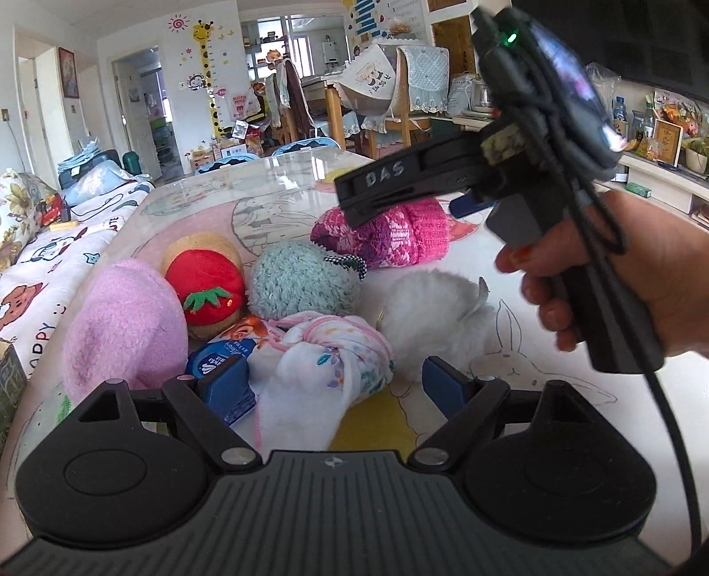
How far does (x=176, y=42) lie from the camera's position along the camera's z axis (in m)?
2.708

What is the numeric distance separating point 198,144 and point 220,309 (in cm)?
391.1

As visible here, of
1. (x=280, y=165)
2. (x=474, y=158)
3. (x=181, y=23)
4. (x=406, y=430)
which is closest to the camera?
(x=474, y=158)

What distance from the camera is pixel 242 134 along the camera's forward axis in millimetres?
3438

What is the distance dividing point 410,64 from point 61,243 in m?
1.787

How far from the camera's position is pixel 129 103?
306.9 centimetres

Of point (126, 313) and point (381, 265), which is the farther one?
point (381, 265)

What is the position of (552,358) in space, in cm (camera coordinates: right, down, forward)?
(12.7, 4.5, 15.9)

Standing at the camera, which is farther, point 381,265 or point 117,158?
point 117,158

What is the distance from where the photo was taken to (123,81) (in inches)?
111.89

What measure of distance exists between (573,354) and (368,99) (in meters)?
1.934

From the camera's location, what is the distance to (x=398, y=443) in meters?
0.136

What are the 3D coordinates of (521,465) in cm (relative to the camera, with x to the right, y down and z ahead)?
(3.7, 3.7, 5.0)

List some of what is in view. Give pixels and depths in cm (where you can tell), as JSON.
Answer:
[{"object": "lilac plush", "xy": [120, 324], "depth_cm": 11.6}, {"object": "tomato plush", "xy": [206, 284], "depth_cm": 19.5}, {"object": "white fluffy ball", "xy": [434, 310]}, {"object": "teal fuzzy ball", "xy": [301, 279], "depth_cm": 18.4}, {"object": "blue tissue pack", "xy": [222, 355]}, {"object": "knotted white patterned cloth", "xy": [328, 368], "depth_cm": 11.7}]

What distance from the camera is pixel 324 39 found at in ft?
13.136

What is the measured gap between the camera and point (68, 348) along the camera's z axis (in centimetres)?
10.5

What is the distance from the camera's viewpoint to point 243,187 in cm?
60.5

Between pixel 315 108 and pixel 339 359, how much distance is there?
229.8cm
